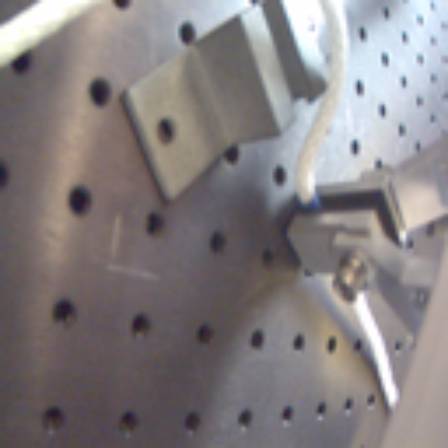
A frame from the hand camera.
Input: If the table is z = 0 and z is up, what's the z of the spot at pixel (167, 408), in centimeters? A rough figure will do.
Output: 0
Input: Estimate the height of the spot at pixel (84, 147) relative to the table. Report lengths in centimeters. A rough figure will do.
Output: 0
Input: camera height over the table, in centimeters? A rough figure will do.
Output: 10
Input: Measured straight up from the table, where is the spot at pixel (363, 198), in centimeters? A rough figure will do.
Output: 4
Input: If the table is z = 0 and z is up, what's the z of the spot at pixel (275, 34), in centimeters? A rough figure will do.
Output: 2
